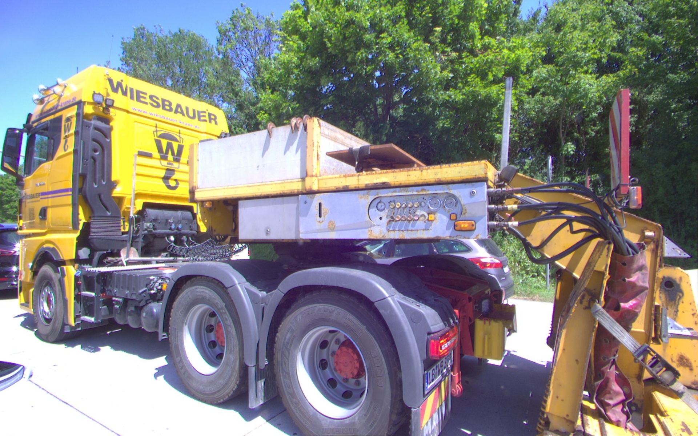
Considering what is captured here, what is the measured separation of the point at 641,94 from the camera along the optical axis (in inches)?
64.0

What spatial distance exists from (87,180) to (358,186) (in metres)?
4.05

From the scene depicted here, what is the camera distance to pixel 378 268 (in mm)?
4749

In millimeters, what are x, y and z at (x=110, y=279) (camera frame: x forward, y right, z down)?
(4347, -2915, 643)

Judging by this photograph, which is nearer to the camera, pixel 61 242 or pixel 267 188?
pixel 267 188

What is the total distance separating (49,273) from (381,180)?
4.96m

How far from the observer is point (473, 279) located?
3.63m

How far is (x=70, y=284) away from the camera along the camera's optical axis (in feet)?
14.7

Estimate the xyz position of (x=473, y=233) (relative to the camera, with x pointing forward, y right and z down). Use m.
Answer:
(2.16, 0.75, 0.05)

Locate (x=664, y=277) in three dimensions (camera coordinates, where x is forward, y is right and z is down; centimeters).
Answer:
(192, 169, 27)

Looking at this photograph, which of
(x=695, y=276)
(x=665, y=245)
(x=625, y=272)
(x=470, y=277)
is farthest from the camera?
(x=470, y=277)

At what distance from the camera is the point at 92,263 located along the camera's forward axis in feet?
15.8

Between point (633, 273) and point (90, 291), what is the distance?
5357 mm

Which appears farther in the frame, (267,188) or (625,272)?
(267,188)

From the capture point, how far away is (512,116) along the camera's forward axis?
223 cm

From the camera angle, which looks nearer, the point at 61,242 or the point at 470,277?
the point at 470,277

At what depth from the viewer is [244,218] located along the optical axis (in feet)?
11.4

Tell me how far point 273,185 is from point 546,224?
175 centimetres

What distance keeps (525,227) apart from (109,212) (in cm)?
498

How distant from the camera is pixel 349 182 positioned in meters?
2.25

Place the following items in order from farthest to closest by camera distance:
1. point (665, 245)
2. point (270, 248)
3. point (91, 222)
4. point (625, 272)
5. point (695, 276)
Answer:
point (91, 222) → point (270, 248) → point (695, 276) → point (665, 245) → point (625, 272)

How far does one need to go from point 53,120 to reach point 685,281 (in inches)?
276

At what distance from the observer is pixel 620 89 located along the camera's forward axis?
156 centimetres
